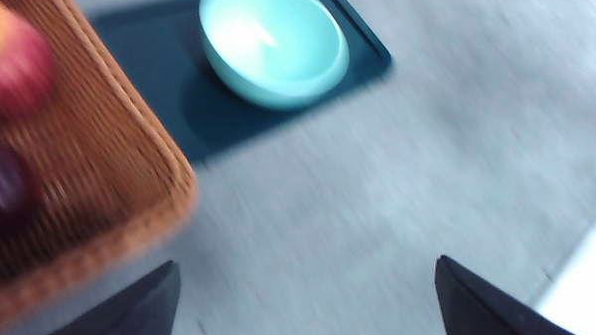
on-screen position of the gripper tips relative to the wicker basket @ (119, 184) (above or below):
Below.
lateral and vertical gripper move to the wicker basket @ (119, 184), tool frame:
Left 5 in, then down 2 in.
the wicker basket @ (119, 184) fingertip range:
9 in.
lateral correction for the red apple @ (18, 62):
Left 7 in.
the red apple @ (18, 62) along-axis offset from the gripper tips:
6 in.
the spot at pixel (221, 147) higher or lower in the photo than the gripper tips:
Higher.
